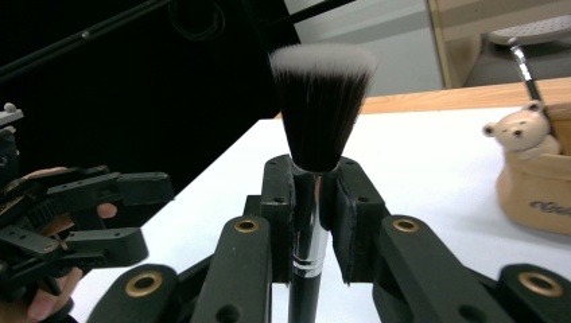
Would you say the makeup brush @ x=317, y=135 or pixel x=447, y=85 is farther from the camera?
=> Pixel x=447, y=85.
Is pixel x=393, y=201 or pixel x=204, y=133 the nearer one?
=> Pixel x=393, y=201.
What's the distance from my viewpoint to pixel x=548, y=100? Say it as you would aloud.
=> Thirty-six centimetres.
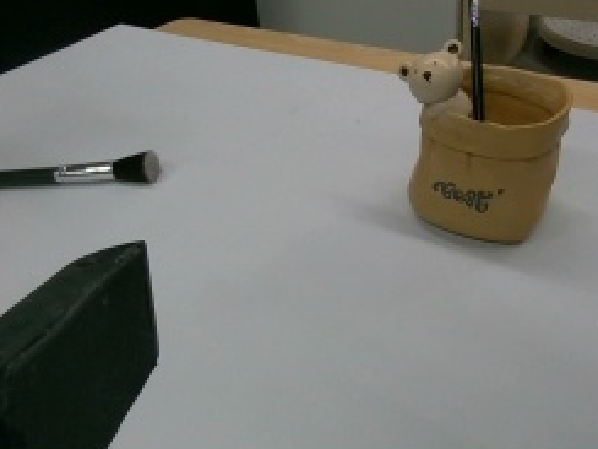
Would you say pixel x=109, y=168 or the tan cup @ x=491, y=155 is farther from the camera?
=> Pixel x=109, y=168.
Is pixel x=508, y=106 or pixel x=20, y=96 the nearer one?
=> Pixel x=508, y=106.
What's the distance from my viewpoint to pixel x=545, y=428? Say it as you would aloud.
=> Twenty-one centimetres.
